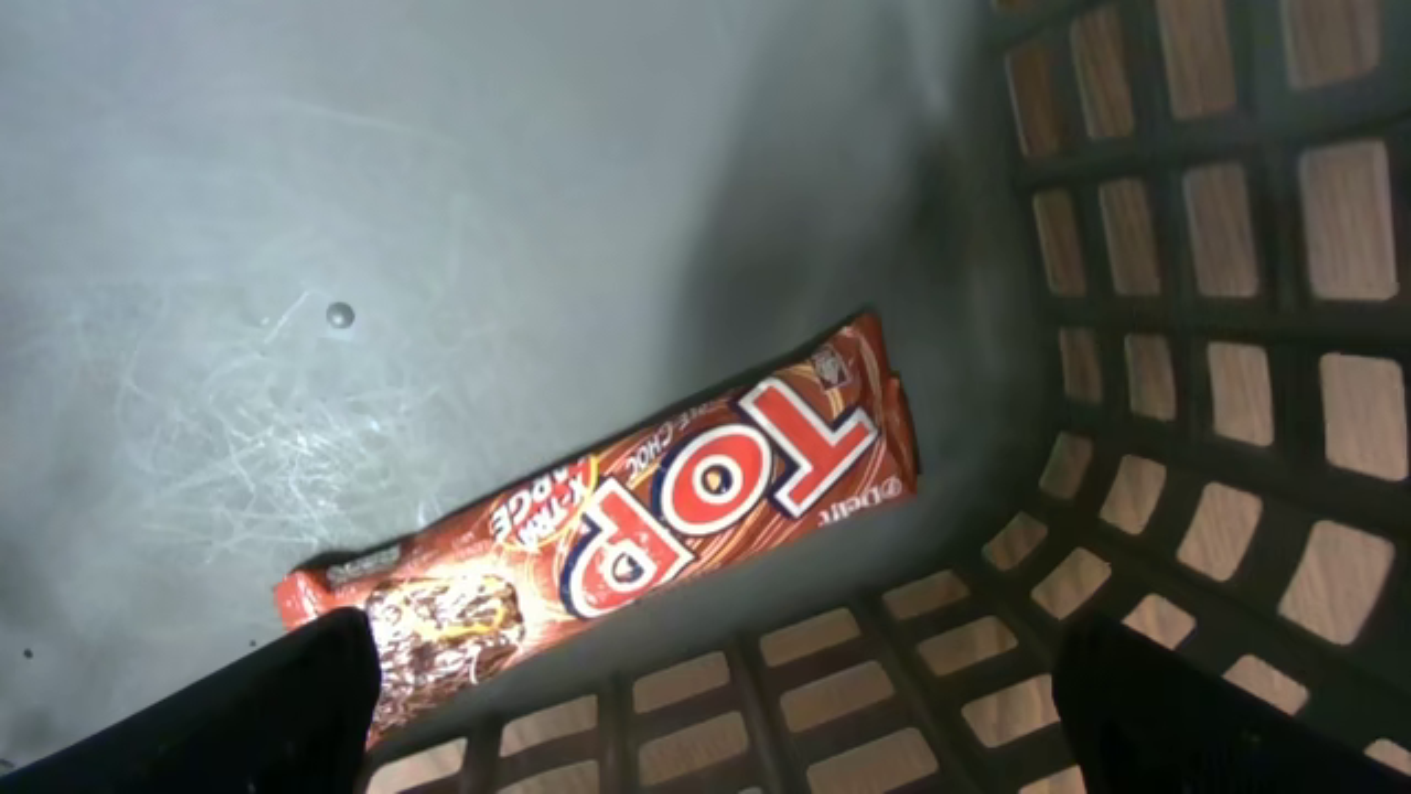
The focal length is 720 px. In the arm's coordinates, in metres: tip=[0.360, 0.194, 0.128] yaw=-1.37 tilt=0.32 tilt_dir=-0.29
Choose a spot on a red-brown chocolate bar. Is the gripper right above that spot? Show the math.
Red-brown chocolate bar: pixel (664, 519)
Going straight down, the gripper lands at: (649, 462)
Offset right in the picture: about 0.004 m
Offset up in the picture: about -0.015 m
Picture right, in the arm's axes = (cos(yaw), sin(yaw)) = (cos(-1.37), sin(-1.37)) = (0.199, -0.980)
Picture up, in the arm's axes = (-sin(yaw), cos(yaw)) = (0.980, 0.199)
Move = offset right * picture right + offset up * picture up = 0.004 * (0.199, -0.980) + (-0.015) * (0.980, 0.199) = (-0.014, -0.007) m
Target = tip + move = (0.360, 0.194) + (-0.014, -0.007) = (0.346, 0.187) m
Distance to move = sqrt((-0.014)^2 + (-0.007)^2) = 0.016 m
Lined up (within 0.02 m)? 0.016 < 0.02, so yes
